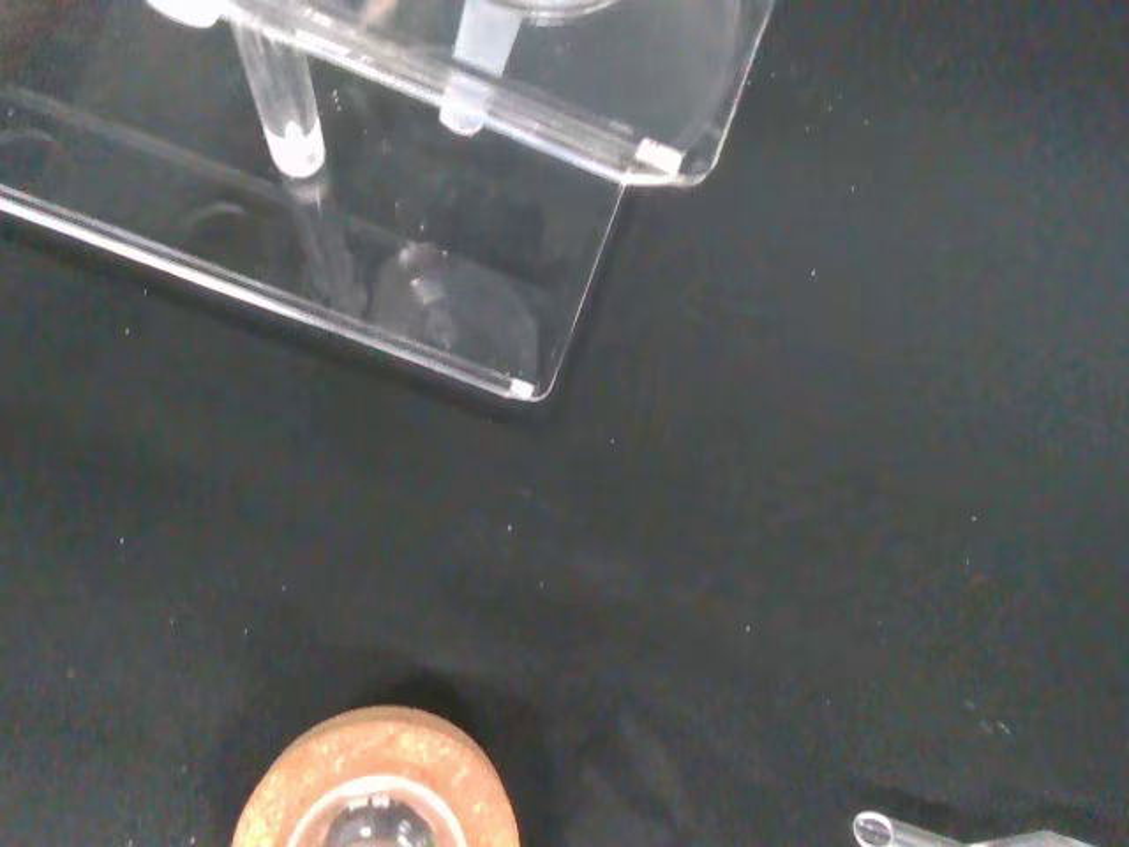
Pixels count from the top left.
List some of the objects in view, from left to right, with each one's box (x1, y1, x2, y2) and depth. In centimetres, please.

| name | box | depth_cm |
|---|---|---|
| clear acrylic tube rack | [0, 0, 773, 402] | 34.5 |
| clear glass tube | [233, 21, 326, 178] | 27.4 |
| round cork ring | [233, 708, 519, 847] | 29.7 |

